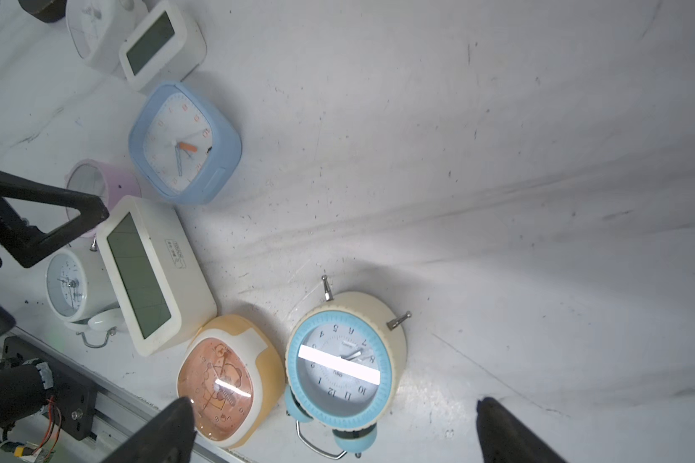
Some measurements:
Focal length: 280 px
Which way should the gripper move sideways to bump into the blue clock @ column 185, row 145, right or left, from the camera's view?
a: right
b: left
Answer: b
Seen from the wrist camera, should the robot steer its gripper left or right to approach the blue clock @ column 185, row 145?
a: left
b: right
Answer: a
